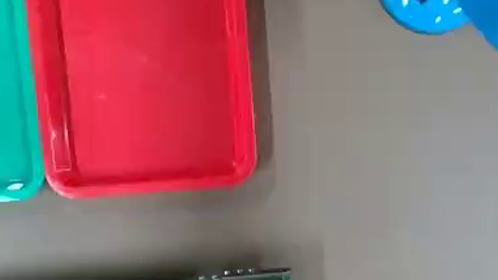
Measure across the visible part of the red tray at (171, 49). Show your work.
True size ≈ 25.9 cm
Opposite edges: (35, 61), (247, 43)
Size in the image = √((247 - 35)² + (61 - 43)²) = 213 px
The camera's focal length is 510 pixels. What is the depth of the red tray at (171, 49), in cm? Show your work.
Distance = focal length × true size / size in the image = 510 × 25.9 / 213 = 62.0 cm
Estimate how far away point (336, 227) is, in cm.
65.3
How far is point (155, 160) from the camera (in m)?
0.646
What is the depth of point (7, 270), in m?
0.667
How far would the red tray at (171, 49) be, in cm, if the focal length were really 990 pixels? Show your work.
Distance = focal length × true size / size in the image = 990 × 25.9 / 213 = 120.4 cm
